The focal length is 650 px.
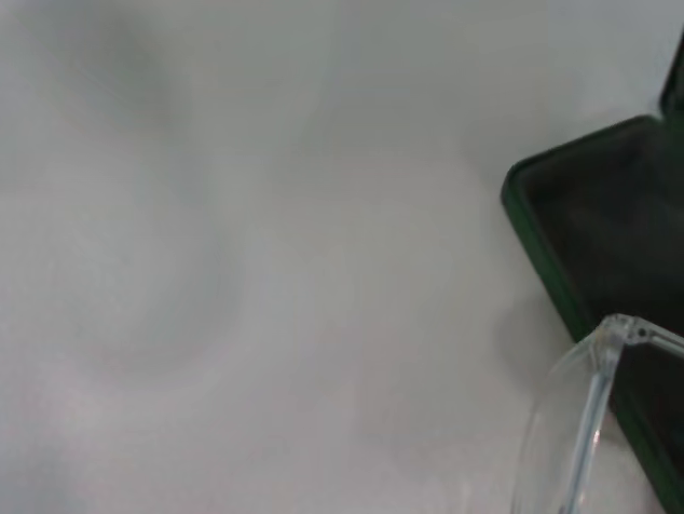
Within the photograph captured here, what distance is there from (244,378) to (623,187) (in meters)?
0.15

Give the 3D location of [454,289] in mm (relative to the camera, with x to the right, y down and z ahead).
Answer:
(42, 12, 244)

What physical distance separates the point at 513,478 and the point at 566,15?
193 mm

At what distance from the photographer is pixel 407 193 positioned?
0.26 metres

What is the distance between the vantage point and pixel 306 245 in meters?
0.25

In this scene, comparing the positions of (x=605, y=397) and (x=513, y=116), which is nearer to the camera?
(x=605, y=397)

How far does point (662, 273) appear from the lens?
231mm

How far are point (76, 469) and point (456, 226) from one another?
0.16 metres

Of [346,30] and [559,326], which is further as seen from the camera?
[346,30]

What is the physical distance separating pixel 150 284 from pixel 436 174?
0.12 m

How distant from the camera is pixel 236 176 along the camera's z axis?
10.44 inches

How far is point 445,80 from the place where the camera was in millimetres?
275

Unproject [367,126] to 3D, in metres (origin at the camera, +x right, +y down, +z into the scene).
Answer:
(0.010, -0.054, 0.269)

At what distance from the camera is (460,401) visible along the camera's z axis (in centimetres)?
23.1

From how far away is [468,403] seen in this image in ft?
0.76

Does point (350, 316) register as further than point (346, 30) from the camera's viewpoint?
No

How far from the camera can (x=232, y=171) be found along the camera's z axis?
266 millimetres

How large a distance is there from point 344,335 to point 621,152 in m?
0.12

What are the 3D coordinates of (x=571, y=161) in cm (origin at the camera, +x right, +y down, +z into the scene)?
(8.5, -3.5, 24.2)

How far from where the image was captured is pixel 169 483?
0.23 metres

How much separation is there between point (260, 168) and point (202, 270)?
48 mm
